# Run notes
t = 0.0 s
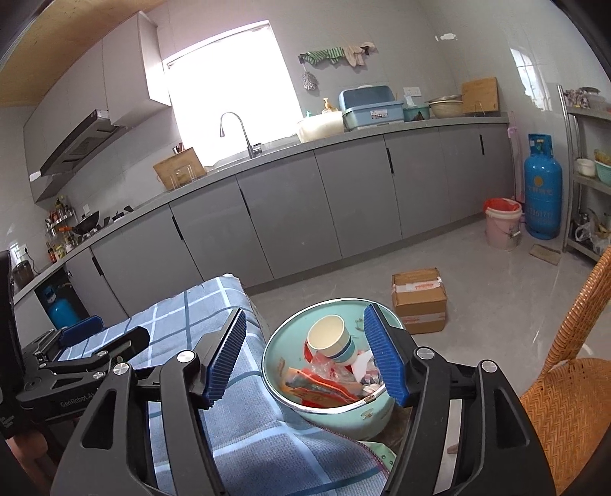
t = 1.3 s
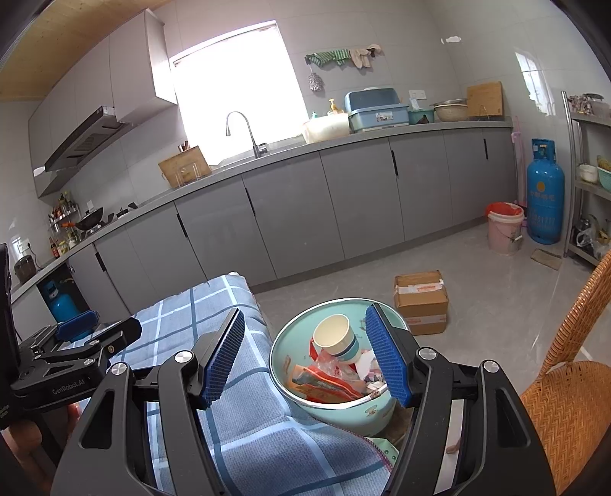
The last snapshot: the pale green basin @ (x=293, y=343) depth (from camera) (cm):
39
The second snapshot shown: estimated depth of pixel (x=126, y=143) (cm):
144
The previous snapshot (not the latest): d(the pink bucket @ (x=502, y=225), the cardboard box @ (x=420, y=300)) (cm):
78
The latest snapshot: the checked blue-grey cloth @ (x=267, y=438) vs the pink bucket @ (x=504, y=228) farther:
pink bucket
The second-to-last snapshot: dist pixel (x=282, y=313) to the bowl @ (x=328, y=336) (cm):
89
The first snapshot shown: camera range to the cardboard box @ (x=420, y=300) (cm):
77
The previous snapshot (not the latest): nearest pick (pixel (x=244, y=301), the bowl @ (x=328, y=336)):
bowl @ (x=328, y=336)
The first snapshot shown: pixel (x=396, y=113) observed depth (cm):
126
